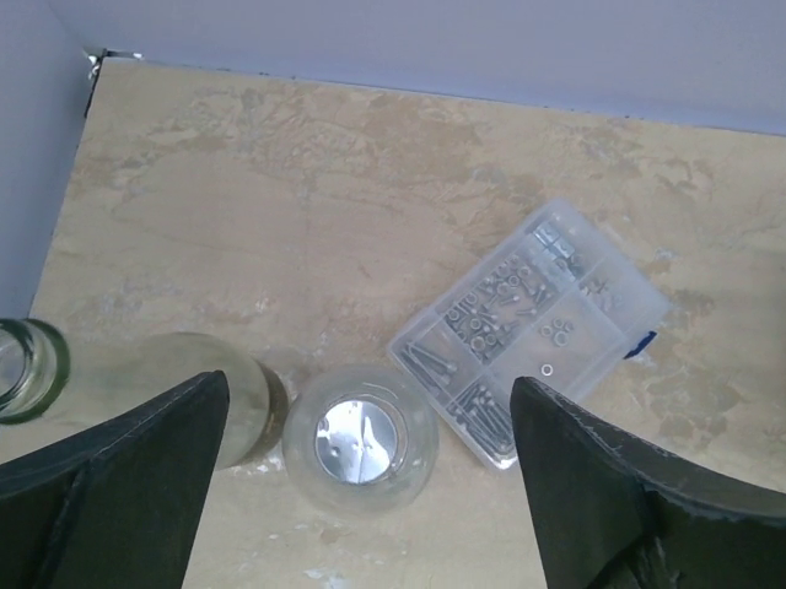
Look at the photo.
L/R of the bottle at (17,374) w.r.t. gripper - Left.
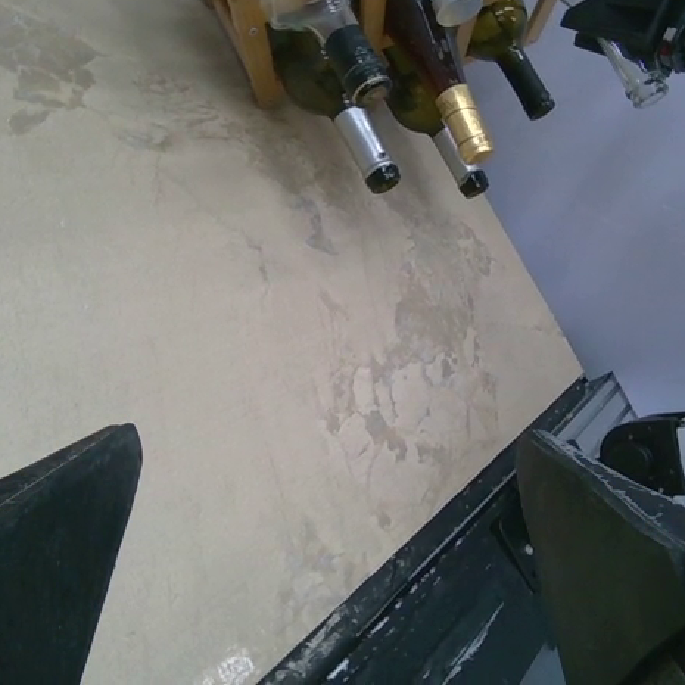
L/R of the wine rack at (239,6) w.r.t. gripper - Left.
